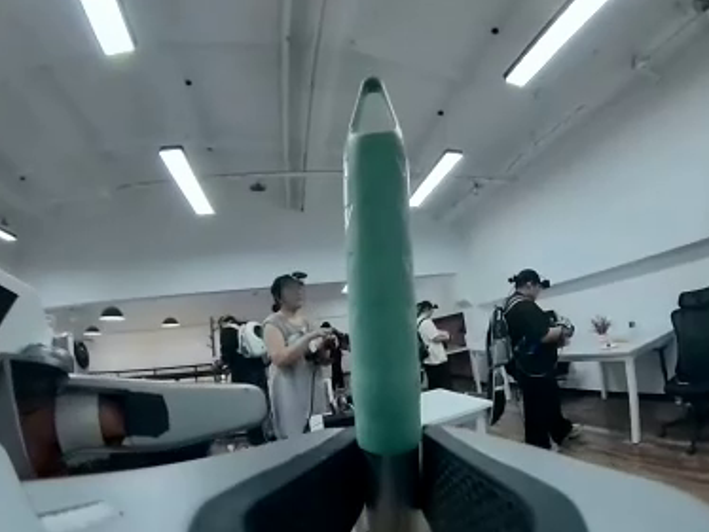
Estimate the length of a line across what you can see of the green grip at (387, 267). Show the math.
Physical size ≈ 2.2 cm
Edge pixels: (348, 269), (412, 266)
Size in the image = √((412 - 348)² + (269 - 266)²) = 64 px
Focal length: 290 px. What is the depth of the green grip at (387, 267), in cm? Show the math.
Depth = focal length · physical size / size in the image = 290 · 2.2 / 64 = 10.0 cm
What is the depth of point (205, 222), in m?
3.90
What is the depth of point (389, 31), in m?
1.85
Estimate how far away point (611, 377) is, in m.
2.84
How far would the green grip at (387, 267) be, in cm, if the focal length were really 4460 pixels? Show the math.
Depth = focal length · physical size / size in the image = 4460 · 2.2 / 64 = 153.3 cm
